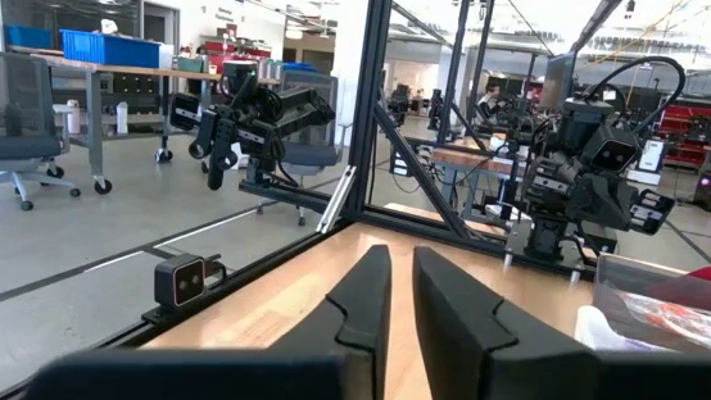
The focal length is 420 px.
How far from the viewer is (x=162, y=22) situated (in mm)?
5327

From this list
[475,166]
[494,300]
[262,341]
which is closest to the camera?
[494,300]

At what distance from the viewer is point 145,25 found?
523.3 centimetres

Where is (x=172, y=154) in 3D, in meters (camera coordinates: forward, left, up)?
(4.674, 2.036, 0.509)

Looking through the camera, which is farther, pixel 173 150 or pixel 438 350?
pixel 173 150

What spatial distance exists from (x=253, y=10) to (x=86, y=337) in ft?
16.361

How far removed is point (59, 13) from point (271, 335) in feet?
18.360

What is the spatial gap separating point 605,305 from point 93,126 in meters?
3.812

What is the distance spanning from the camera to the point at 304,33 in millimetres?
5391

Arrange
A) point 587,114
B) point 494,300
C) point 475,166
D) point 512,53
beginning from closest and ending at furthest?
point 494,300 < point 587,114 < point 475,166 < point 512,53

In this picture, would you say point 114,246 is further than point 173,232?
No

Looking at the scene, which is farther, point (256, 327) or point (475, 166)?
point (475, 166)

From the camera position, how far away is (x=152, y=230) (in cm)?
279.1

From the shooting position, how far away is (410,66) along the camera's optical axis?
490.6 cm

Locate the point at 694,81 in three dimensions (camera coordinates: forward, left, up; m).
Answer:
(4.831, -4.076, 1.424)

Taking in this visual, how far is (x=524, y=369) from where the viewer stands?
2.06 inches

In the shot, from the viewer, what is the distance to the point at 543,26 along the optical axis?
4676mm

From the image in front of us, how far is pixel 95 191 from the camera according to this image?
341.3 cm

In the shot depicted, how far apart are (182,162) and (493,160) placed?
377.6 centimetres

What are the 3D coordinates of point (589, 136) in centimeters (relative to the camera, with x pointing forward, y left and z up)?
(57.5, -33.0, 9.0)

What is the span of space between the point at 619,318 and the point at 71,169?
174.96 inches

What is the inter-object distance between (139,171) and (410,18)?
11.165ft

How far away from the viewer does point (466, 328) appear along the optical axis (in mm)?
68
